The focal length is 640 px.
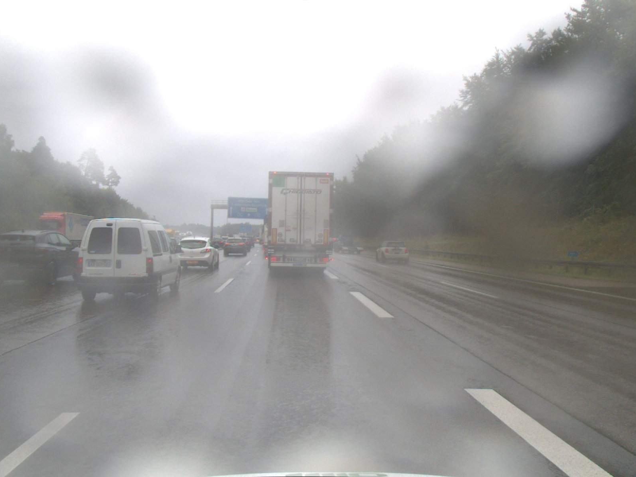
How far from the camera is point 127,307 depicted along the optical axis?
46.7 feet

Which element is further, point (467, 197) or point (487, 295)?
point (467, 197)

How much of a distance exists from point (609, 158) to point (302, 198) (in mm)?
24914

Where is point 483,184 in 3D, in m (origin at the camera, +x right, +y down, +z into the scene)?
(18.17, -5.64, 70.85)

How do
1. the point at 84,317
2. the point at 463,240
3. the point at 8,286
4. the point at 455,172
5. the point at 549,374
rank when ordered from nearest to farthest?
the point at 549,374
the point at 84,317
the point at 8,286
the point at 463,240
the point at 455,172

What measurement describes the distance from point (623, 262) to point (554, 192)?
69.9 feet

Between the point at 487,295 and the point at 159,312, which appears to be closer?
the point at 159,312

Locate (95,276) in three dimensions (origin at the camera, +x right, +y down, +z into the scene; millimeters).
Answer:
(-4988, 819, 14265)

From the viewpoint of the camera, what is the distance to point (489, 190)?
69.0 metres

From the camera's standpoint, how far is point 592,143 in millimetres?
45647

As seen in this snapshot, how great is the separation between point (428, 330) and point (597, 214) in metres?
30.0

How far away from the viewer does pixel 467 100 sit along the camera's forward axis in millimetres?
69708

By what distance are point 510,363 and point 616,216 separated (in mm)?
31939

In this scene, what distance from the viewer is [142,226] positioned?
1440cm

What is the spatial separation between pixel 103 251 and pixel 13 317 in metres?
5.28

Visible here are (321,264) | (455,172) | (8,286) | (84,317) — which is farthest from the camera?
(455,172)

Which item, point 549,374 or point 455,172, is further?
point 455,172

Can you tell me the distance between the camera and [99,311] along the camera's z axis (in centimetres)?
1417

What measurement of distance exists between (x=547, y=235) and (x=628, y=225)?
869cm

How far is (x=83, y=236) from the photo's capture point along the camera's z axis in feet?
46.8

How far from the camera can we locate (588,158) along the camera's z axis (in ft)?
156

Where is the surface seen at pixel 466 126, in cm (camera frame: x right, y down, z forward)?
(1716, -1231, 7452)

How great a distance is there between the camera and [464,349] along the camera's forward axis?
29.8ft
